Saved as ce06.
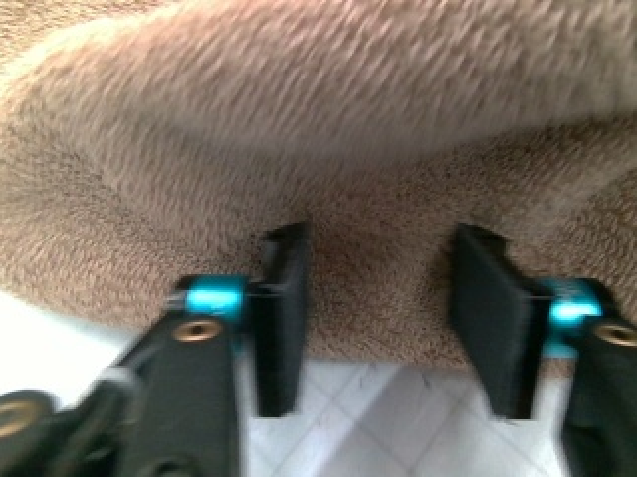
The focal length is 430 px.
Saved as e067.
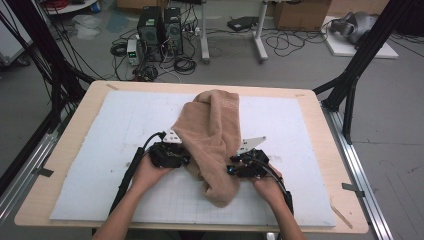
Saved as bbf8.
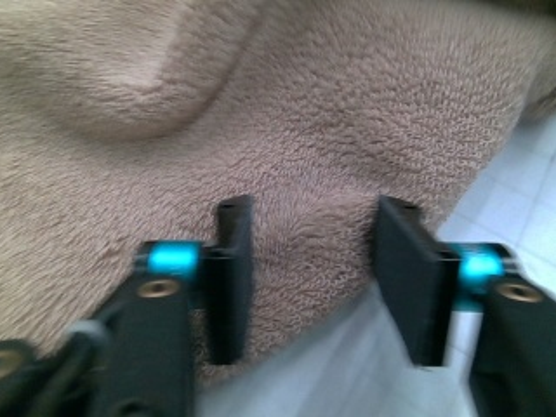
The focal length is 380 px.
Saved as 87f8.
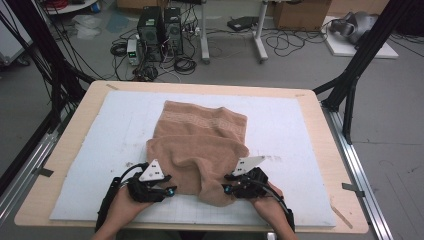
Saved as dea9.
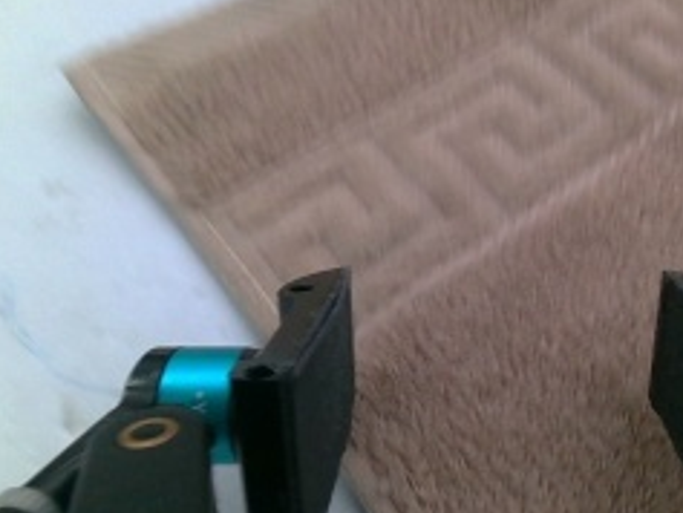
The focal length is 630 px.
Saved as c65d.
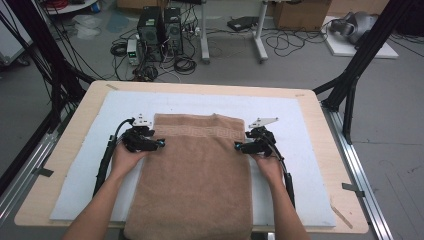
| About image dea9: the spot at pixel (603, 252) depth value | 12.3 cm. |
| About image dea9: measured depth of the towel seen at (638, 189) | 13.0 cm. |
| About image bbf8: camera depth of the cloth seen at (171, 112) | 12.3 cm. |
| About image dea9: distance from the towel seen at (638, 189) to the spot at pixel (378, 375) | 7.0 cm. |
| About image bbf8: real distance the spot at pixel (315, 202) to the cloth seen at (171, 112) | 5.8 cm. |
